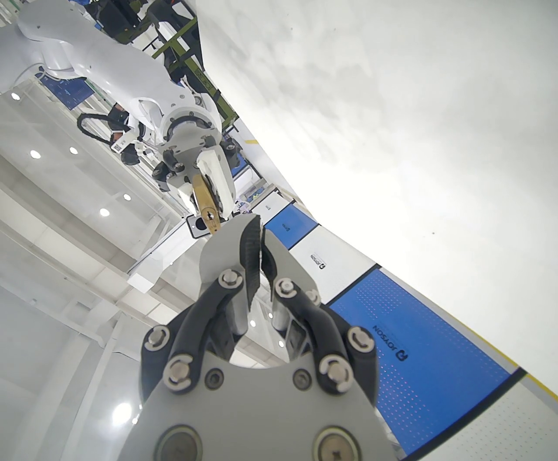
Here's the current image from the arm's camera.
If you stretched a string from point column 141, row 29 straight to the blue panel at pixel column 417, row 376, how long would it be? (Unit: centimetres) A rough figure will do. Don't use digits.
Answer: Four hundred sixty-seven centimetres
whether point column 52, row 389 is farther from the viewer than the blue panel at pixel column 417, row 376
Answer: Yes
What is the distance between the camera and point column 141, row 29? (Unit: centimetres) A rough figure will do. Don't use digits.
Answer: Two hundred forty centimetres
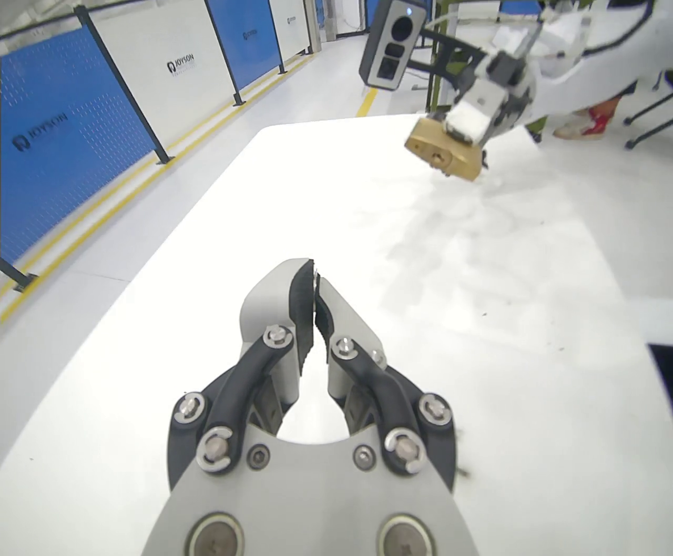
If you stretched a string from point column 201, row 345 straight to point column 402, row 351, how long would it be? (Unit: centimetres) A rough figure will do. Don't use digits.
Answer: Twenty-one centimetres
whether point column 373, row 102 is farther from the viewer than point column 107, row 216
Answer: Yes
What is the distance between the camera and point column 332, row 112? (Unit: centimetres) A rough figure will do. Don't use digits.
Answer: Two hundred thirty-one centimetres
